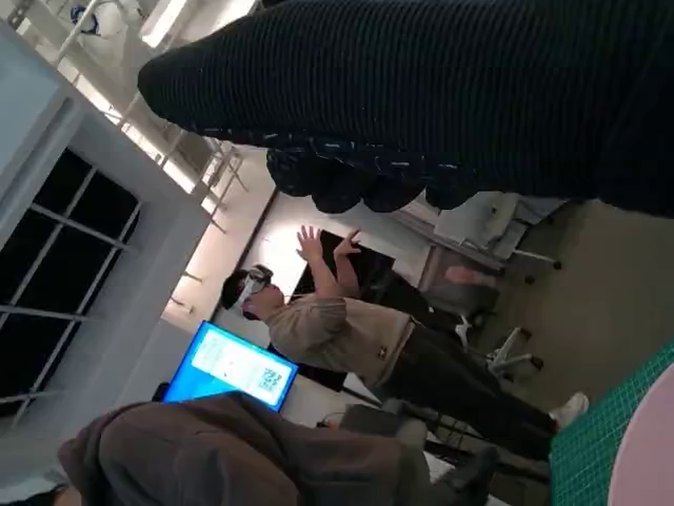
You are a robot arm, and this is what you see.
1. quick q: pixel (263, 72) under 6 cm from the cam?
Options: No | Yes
No
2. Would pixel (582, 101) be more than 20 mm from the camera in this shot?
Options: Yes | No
Yes
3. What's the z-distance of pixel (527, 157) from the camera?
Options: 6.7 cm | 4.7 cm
6.7 cm
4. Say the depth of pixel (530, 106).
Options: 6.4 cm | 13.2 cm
6.4 cm
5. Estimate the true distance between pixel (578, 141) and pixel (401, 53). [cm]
3.1 cm
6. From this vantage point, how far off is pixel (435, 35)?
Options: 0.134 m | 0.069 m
0.069 m
